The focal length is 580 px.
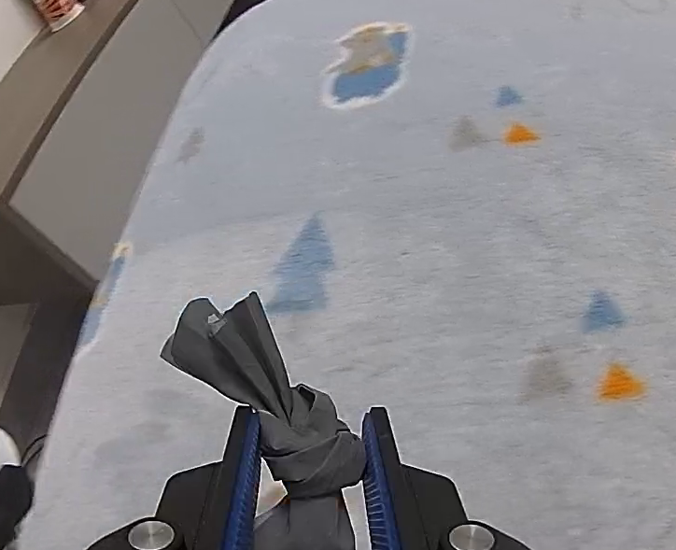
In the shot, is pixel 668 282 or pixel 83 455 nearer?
pixel 668 282

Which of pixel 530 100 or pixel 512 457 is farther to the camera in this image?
pixel 530 100

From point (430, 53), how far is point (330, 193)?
0.379 feet

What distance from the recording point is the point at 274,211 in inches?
11.81

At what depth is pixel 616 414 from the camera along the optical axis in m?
0.179

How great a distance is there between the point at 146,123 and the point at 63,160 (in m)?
0.196

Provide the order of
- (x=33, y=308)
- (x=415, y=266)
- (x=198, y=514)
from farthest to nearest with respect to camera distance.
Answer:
(x=33, y=308) > (x=415, y=266) > (x=198, y=514)

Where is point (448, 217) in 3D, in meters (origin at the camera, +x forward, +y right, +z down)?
(0.255, 0.050, -0.026)

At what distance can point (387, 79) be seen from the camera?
0.327 meters

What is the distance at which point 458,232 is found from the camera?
248mm

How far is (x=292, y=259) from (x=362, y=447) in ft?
0.554

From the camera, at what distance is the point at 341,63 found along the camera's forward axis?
35.7 centimetres

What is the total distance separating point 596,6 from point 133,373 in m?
0.340

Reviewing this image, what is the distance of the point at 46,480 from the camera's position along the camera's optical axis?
258 millimetres

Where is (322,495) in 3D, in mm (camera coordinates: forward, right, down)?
(111, -3, 45)

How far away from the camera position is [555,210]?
0.234 meters

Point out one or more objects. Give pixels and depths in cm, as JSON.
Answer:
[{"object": "knotted grey bag", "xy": [295, 462], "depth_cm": 11.0}]

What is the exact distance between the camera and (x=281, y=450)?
0.111m
